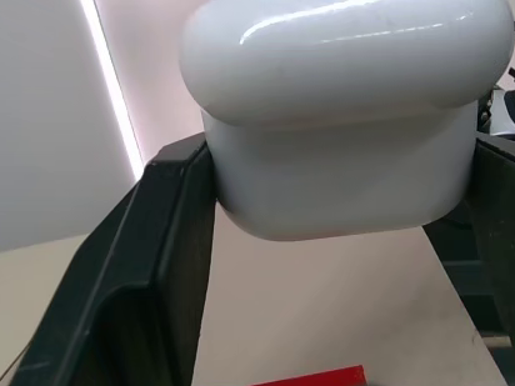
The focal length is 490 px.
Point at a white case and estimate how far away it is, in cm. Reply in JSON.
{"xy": [344, 113], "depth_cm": 7.5}
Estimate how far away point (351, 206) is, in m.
0.091
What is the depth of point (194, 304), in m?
0.076
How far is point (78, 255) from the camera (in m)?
0.063
